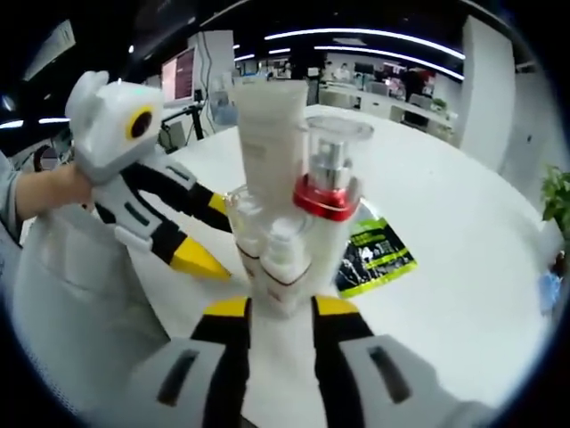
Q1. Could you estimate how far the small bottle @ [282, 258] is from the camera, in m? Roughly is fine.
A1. About 0.10 m.

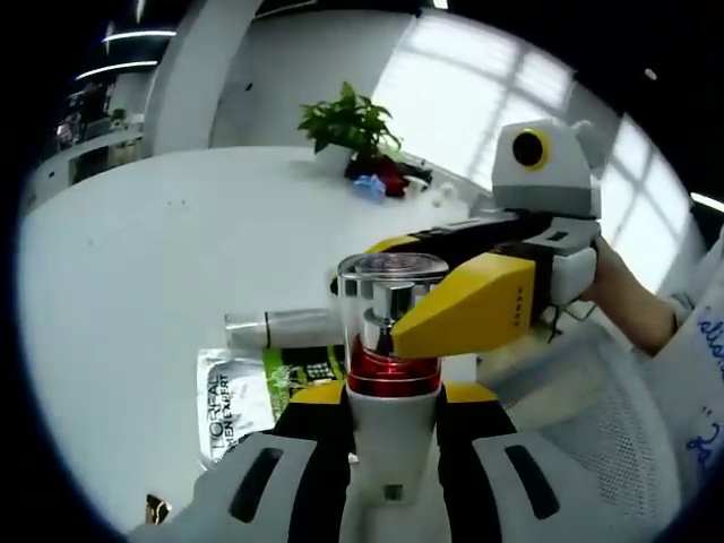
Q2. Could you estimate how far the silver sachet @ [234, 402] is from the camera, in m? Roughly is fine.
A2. About 0.15 m.

